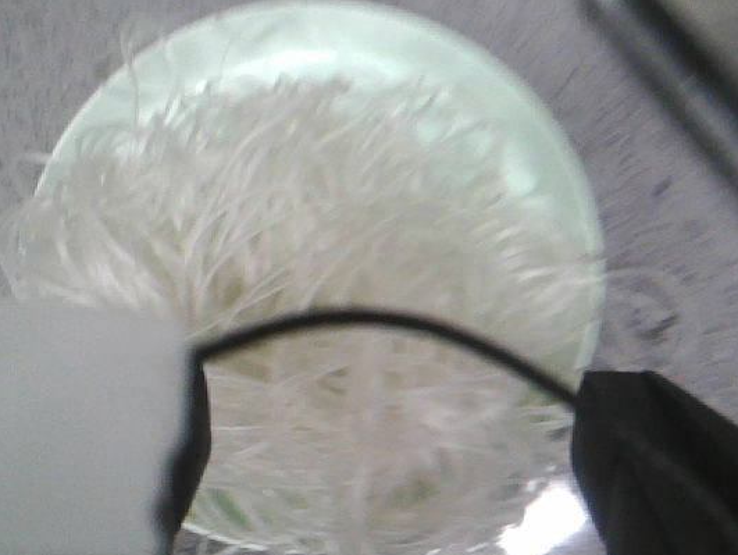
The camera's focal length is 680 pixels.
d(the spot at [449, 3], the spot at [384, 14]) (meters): 0.04
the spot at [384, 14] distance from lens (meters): 0.24
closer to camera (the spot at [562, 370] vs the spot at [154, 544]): spot at [154, 544]
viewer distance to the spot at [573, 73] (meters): 0.25
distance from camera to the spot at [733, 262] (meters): 0.24
